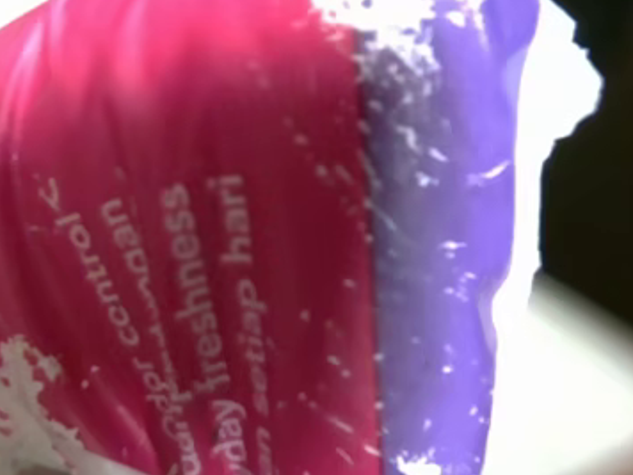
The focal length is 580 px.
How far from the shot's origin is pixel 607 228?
820 millimetres

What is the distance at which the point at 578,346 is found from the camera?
31.62 inches

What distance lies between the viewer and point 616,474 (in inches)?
39.44

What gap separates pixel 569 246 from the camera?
824mm

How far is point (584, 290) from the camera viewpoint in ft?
2.865

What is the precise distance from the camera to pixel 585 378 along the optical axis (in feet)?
2.692

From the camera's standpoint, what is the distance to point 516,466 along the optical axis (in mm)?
954
